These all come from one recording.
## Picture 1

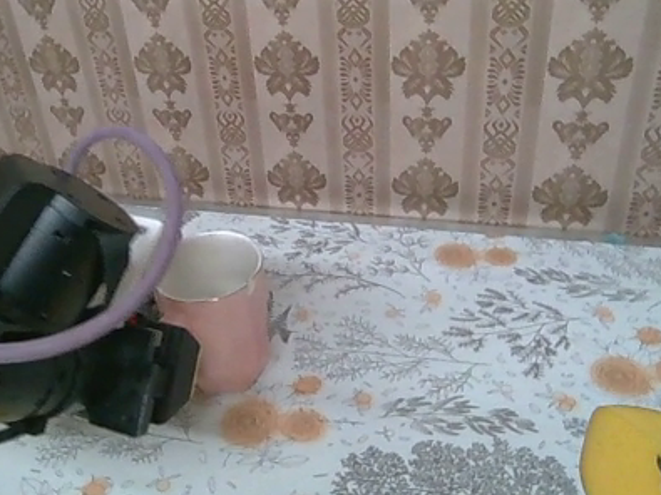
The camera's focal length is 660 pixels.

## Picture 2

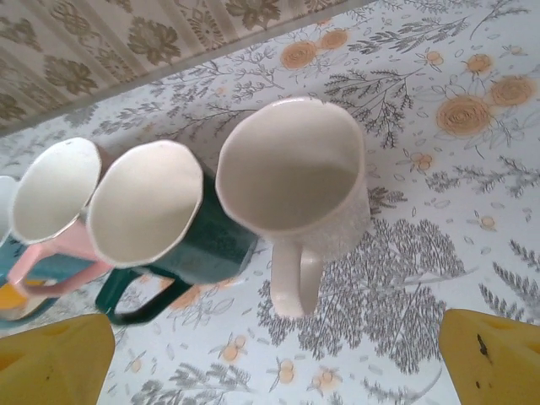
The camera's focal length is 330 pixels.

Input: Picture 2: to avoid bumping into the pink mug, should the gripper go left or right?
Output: Right.
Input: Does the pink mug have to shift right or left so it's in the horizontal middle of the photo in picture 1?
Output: Right.
